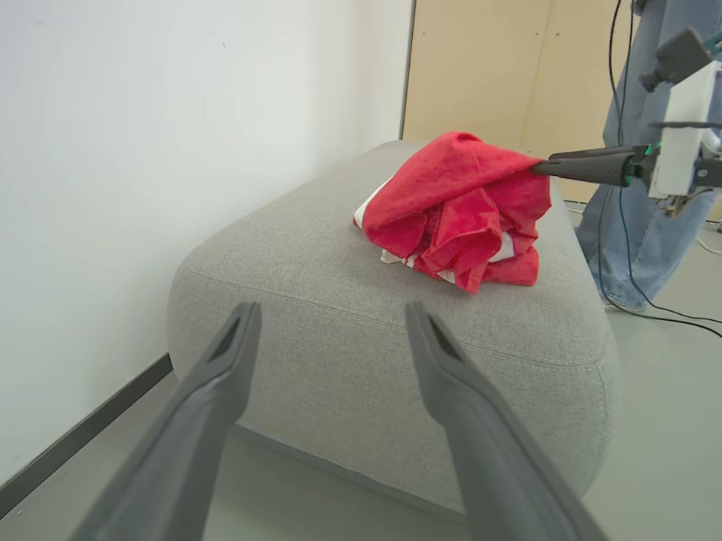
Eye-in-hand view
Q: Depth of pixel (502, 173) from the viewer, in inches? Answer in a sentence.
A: Pixel (502, 173) sits about 14 inches away.
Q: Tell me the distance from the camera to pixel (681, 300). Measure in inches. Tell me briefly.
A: Maybe 47 inches.
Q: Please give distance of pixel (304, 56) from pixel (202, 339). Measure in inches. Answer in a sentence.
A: I get 33 inches.
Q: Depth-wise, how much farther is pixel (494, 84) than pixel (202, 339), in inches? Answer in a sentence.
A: The gap is 50 inches.
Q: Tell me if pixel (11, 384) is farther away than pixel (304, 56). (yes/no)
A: no
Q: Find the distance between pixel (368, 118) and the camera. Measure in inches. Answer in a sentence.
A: Pixel (368, 118) sits about 59 inches away.
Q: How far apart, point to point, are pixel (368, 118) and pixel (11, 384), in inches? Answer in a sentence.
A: I get 55 inches.
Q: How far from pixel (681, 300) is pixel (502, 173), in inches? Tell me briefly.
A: Approximately 49 inches.
